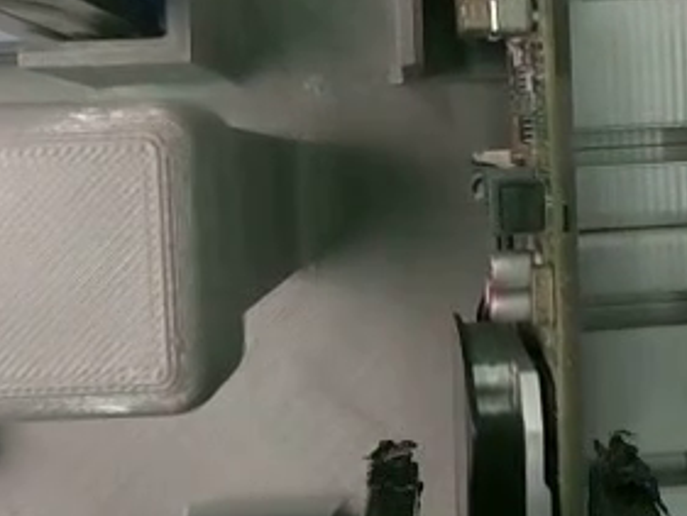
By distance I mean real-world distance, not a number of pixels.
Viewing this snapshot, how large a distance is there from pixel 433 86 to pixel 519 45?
0.067 meters

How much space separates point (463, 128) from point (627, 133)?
0.039 metres

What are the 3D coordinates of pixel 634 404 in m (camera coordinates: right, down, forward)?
(0.068, 0.034, 0.222)

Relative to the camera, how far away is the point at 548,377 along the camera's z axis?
0.483 ft

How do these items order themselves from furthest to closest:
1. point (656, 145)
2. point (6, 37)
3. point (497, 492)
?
point (656, 145) > point (6, 37) > point (497, 492)

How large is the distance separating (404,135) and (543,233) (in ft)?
0.247

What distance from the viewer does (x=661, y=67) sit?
214 mm

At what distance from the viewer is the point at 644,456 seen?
0.731 feet

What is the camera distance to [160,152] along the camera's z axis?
0.083 meters

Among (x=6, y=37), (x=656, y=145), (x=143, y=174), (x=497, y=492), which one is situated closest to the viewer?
(x=143, y=174)

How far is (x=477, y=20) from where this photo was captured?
0.508ft

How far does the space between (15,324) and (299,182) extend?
136 mm

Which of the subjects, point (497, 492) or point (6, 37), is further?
point (6, 37)

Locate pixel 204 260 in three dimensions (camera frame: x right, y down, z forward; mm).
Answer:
(-12, 0, 86)

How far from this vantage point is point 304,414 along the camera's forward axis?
0.225 metres

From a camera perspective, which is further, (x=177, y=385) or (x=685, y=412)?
(x=685, y=412)

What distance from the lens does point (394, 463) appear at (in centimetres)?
15.1

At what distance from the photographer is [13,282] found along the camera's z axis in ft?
0.280

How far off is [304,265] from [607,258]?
0.070 meters

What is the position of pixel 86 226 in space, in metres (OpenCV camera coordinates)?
(-0.021, -0.003, 0.084)

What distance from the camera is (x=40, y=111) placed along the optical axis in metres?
0.085

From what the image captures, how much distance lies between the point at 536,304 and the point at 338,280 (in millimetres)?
79

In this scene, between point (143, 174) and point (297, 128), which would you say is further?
point (297, 128)
